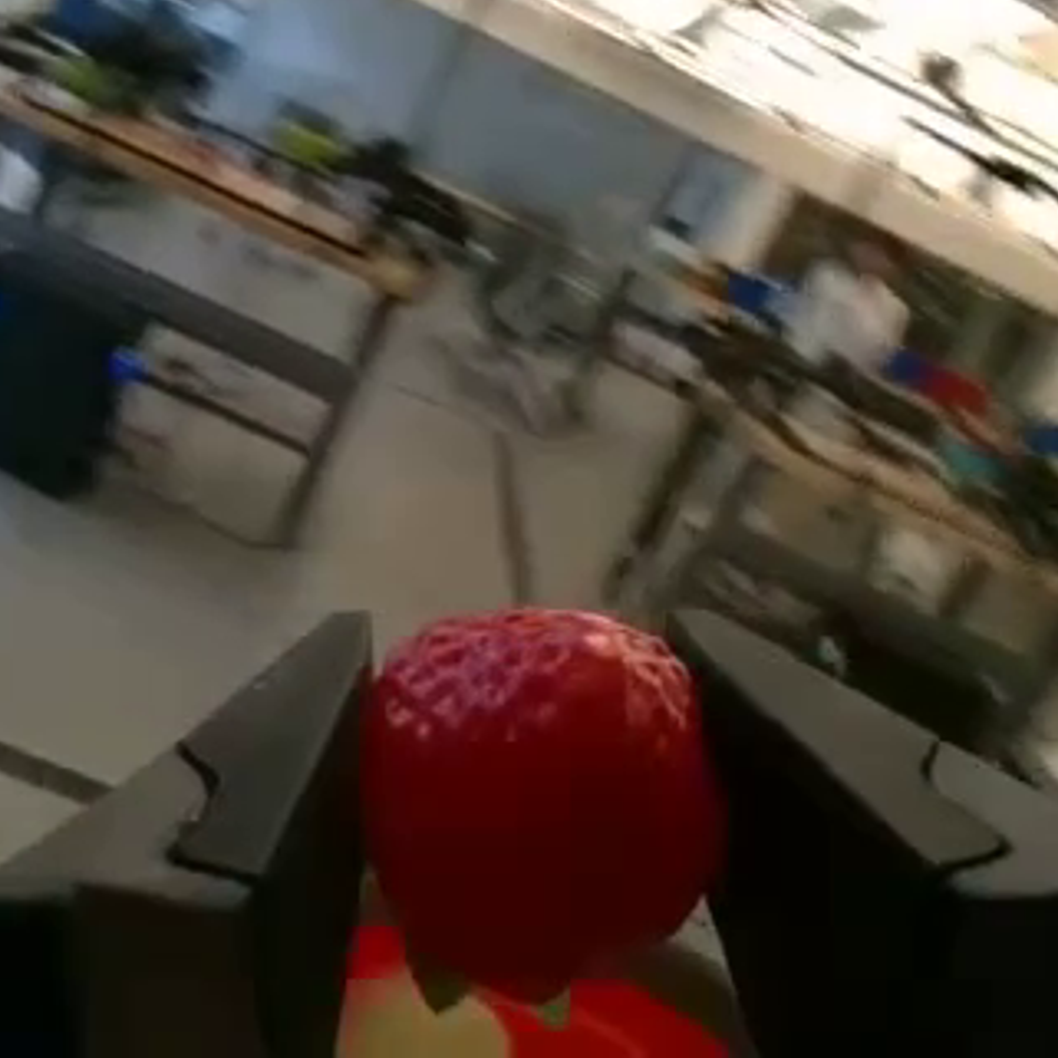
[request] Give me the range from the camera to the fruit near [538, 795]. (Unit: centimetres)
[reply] 8.1 cm
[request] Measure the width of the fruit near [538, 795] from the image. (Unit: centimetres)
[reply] 2.9 cm
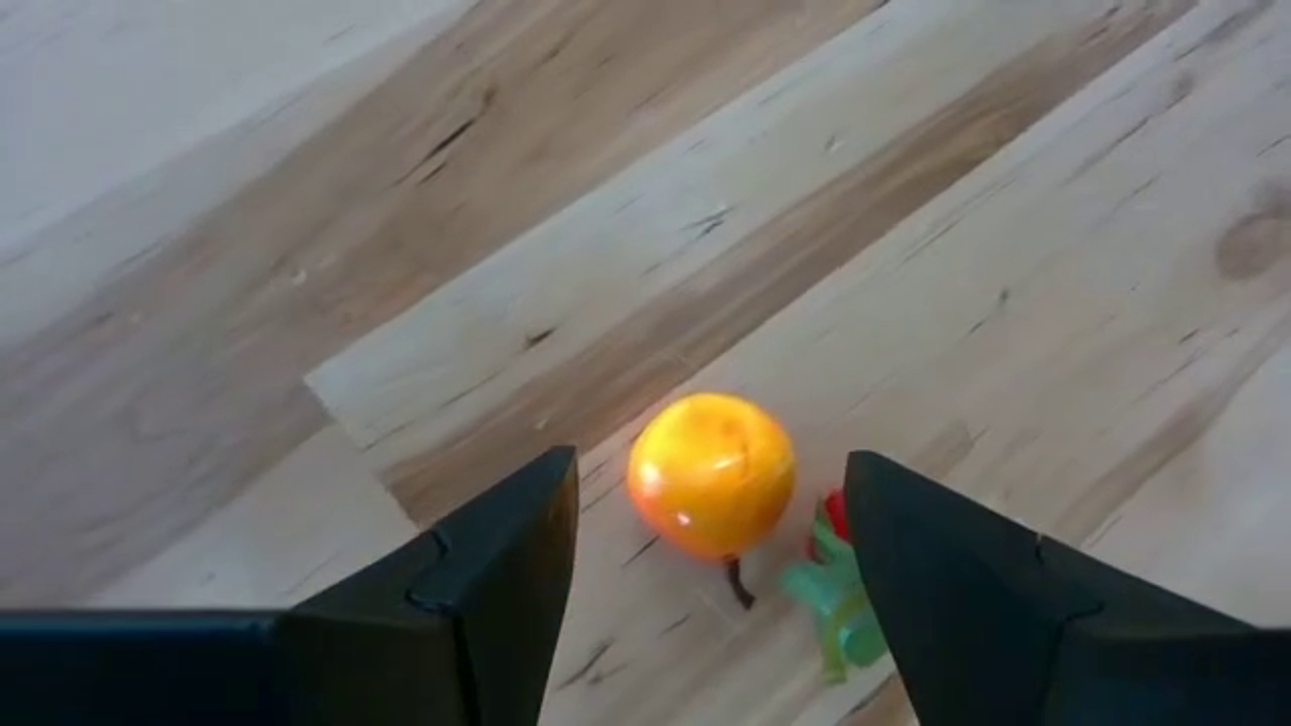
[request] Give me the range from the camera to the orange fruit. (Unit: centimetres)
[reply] 11.6 cm
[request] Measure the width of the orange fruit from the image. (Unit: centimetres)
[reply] 3.0 cm
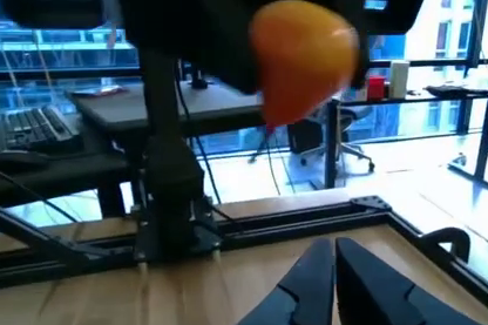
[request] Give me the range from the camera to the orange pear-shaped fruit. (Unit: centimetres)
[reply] 10.0 cm
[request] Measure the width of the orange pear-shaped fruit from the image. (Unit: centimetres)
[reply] 2.9 cm
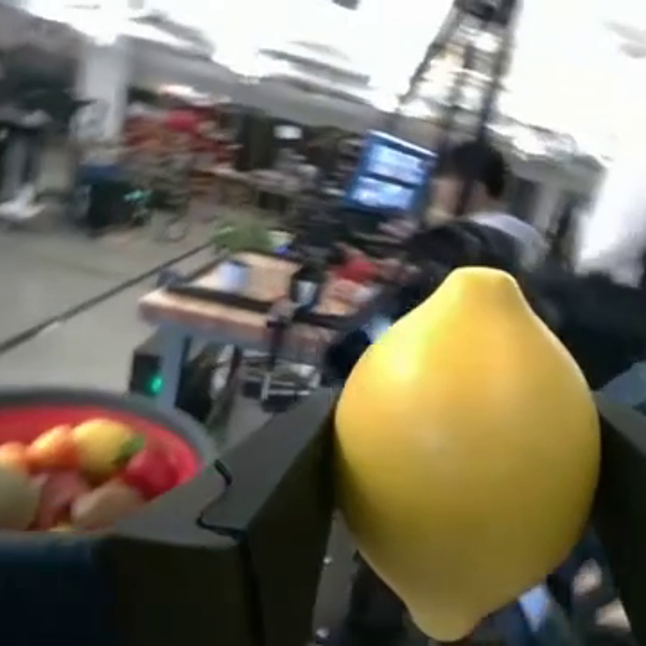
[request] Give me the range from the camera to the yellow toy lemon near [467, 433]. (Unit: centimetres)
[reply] 8.4 cm
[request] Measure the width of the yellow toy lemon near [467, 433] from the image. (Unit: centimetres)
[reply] 4.4 cm
